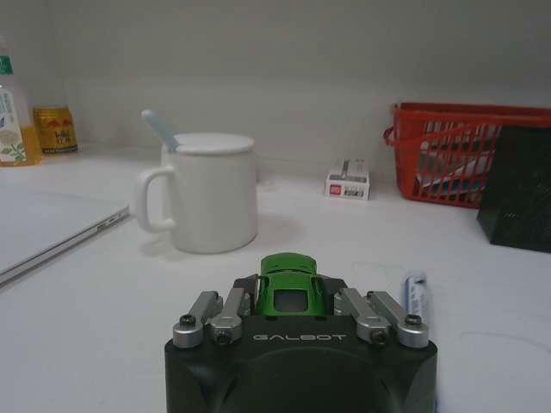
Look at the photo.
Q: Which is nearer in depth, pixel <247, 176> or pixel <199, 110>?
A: Pixel <247, 176> is closer to the camera.
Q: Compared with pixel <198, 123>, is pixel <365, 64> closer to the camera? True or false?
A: true
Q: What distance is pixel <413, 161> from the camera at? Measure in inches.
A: Pixel <413, 161> sits about 16.6 inches away.
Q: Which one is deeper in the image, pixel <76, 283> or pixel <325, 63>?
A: The more distant is pixel <325, 63>.
